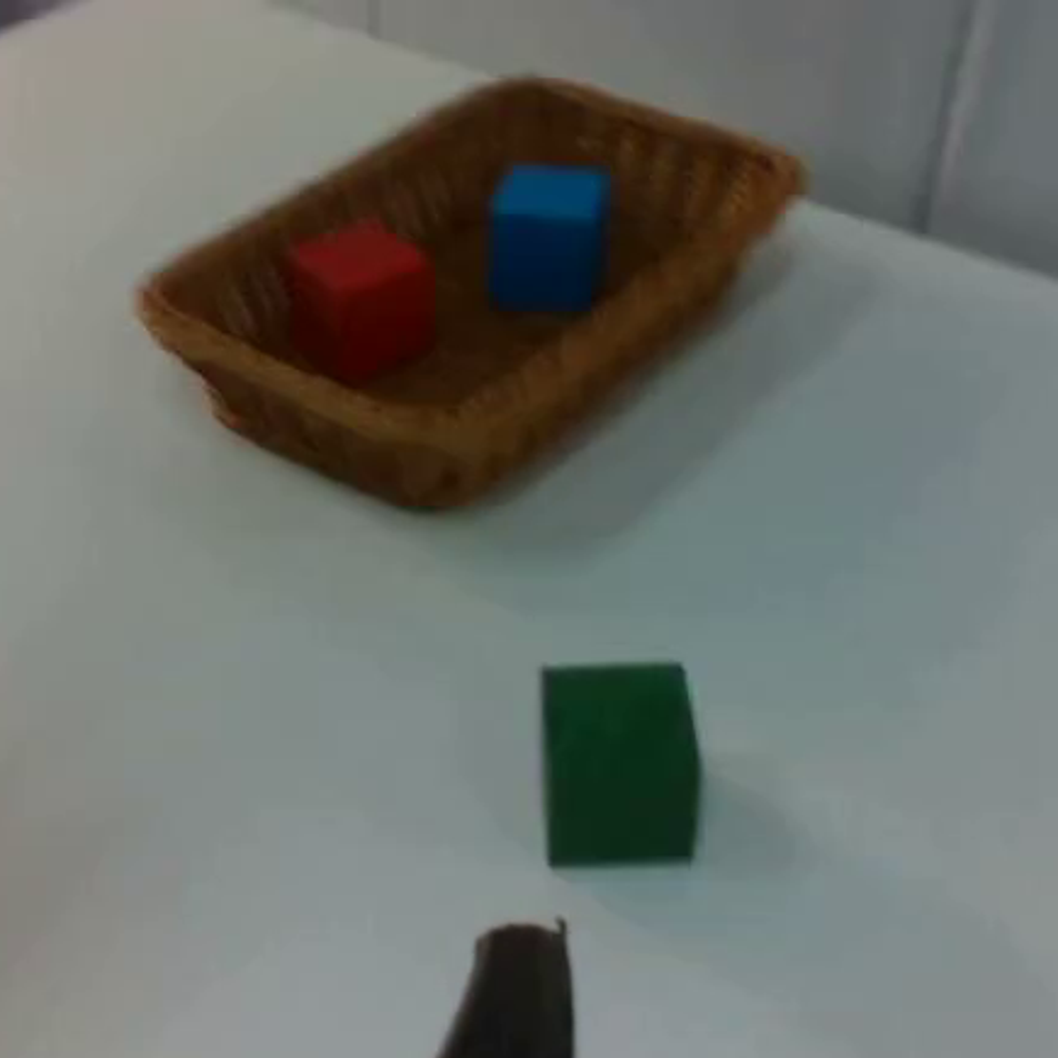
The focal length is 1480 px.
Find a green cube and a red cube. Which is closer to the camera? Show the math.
Green cube: at (623, 760), depth ~ 46.8 cm
Red cube: at (363, 285), depth ~ 65.5 cm
Comparison: 46.8 < 65.5
Closer: green cube
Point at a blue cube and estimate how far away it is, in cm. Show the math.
Pixel: (548, 207)
Edges: (549, 166), (549, 310)
Apparent span = 310 - 166 = 144 px
Real span ~ 6.9 cm
Depth = focal length * real span / apparent span = 1480 * 6.9 / 144 = 70.9 cm
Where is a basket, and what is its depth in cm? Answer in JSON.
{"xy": [429, 436], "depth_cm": 56.8}
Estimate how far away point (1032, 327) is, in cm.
72.2
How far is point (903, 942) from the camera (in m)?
0.472
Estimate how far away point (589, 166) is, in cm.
78.5
